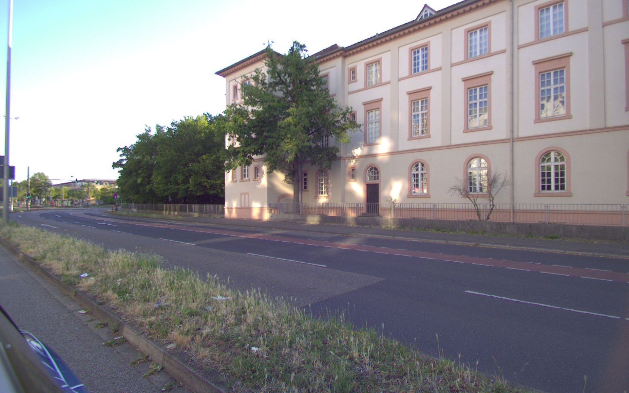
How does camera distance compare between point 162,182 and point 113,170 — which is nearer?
point 162,182

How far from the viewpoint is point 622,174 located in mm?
14802

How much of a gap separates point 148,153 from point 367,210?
92.8 feet

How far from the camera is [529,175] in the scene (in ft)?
56.5

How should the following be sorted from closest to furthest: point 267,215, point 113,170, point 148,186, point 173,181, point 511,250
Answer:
1. point 511,250
2. point 267,215
3. point 173,181
4. point 148,186
5. point 113,170

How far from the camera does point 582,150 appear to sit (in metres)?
15.8

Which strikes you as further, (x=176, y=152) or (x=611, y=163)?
(x=176, y=152)

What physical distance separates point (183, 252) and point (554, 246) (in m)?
12.4

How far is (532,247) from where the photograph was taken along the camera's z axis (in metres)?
11.2

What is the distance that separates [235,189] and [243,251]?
18453mm

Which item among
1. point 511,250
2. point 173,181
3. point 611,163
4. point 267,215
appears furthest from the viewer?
point 173,181

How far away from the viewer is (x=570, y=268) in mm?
7734

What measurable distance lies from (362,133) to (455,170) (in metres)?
7.38

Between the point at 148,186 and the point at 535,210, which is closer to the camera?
the point at 535,210

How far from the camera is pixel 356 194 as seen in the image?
80.7ft

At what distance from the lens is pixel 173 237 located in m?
14.3

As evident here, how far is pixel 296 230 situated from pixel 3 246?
12286 millimetres

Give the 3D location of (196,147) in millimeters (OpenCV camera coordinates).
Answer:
(-12580, -5146, 36342)

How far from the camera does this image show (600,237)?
40.1 ft

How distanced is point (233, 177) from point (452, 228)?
18.9 meters

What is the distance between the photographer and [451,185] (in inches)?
784

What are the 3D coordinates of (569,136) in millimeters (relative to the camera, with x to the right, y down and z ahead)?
(12822, -2809, 16127)

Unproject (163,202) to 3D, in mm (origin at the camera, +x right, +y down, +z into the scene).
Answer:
(-22033, 1023, 49483)
